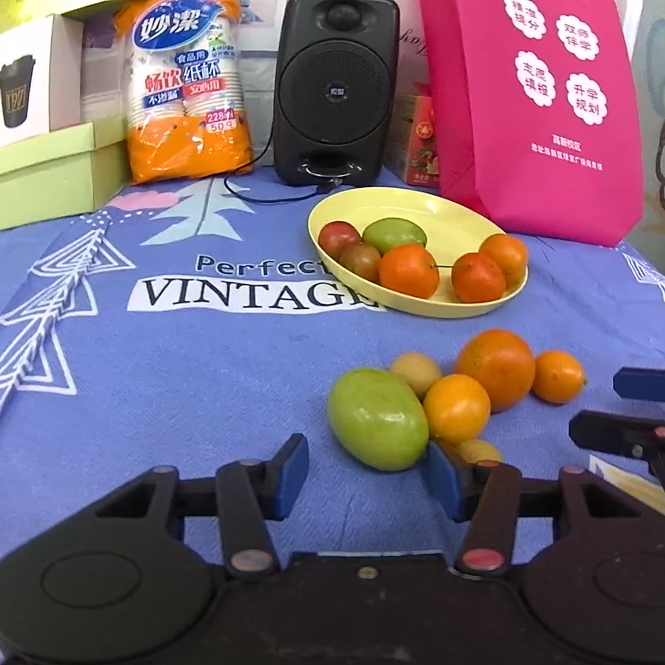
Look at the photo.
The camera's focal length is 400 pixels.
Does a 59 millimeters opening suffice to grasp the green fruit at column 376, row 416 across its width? Yes.
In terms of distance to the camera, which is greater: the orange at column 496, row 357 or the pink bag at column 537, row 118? The pink bag.
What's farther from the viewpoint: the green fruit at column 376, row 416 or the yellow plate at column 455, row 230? The yellow plate.
